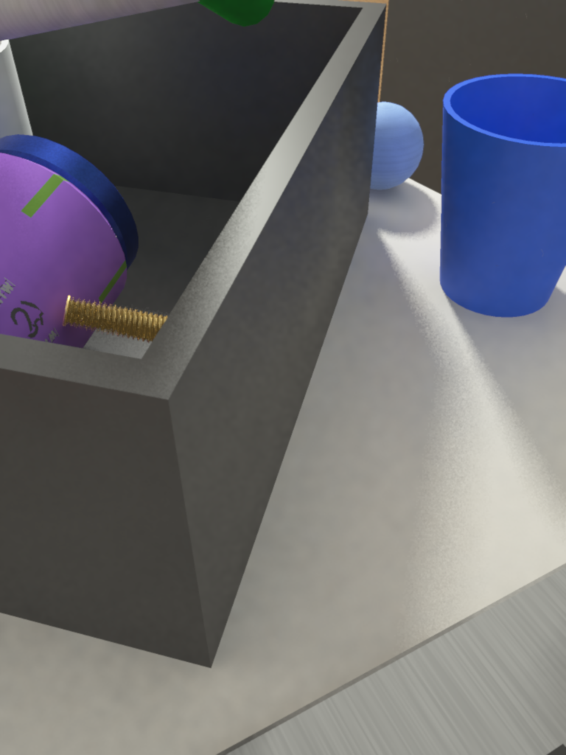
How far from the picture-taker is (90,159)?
45.0 centimetres

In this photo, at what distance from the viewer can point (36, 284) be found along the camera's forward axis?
0.820 ft

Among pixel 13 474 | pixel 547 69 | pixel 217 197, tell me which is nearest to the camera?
pixel 13 474

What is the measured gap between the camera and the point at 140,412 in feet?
0.479

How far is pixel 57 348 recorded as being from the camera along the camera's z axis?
6.02 inches

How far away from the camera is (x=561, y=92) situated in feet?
1.115

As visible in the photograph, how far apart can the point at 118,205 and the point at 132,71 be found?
0.514ft

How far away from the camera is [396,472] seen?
11.07 inches

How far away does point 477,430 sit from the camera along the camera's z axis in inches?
11.75

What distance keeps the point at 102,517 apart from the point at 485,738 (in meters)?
0.123

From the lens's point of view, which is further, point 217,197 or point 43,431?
point 217,197

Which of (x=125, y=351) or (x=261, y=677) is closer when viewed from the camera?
(x=261, y=677)

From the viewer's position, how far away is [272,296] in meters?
0.216

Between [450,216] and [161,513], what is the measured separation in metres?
0.230

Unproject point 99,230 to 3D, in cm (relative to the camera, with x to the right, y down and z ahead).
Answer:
(-7.3, -5.8, 27.6)

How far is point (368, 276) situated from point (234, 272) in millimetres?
220

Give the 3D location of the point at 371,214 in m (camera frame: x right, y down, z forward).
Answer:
(0.056, -0.103, 0.436)
